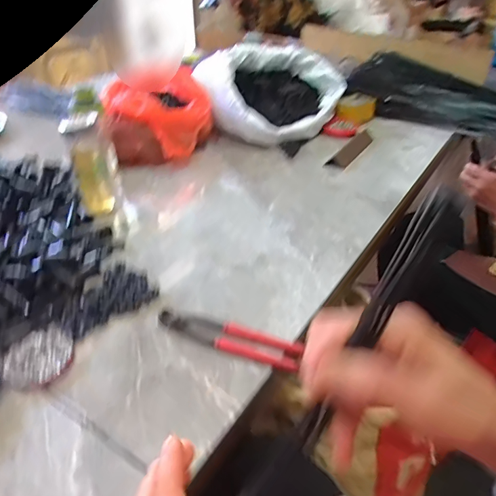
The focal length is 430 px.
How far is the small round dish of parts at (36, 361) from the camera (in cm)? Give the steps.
Opposite edges: (0, 384), (71, 336)
Physical size ~ 10.9 cm
Size in the image = sqrt((71 - 0)**2 + (384 - 336)**2) = 86 px
Depth = focal length * physical size / size in the image = 430 * 10.9 / 86 = 54.5 cm
